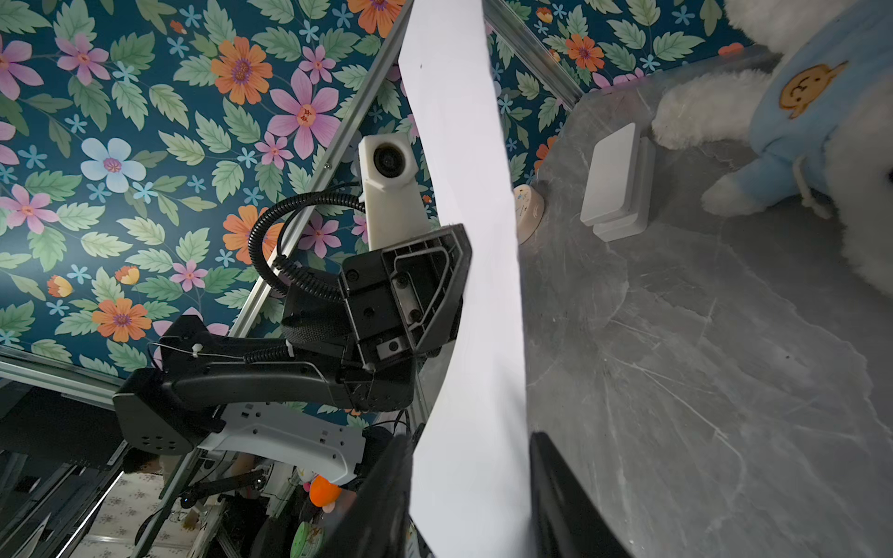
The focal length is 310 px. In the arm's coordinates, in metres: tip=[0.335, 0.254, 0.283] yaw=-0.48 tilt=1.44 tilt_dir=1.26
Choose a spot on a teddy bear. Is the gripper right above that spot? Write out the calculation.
Teddy bear: at (810, 113)
Where the gripper would land: below the picture
Error right in the picture ≈ 0.195 m
Error up in the picture ≈ 0.212 m
Picture right, in the arm's axes = (cos(yaw), sin(yaw)) = (cos(-0.48), sin(-0.48)) = (0.887, -0.462)
Picture up, in the arm's axes = (-sin(yaw), cos(yaw)) = (0.462, 0.887)
Move = error right * picture right + error up * picture up = 0.195 * (0.887, -0.462) + 0.212 * (0.462, 0.887) = (0.271, 0.098) m
New position = tip + move = (0.335, 0.254) + (0.271, 0.098) = (0.606, 0.352) m
Distance to move = sqrt(0.271^2 + 0.098^2) = 0.288 m
Lined up (within 0.02 m)? 0.288 >= 0.02, so no
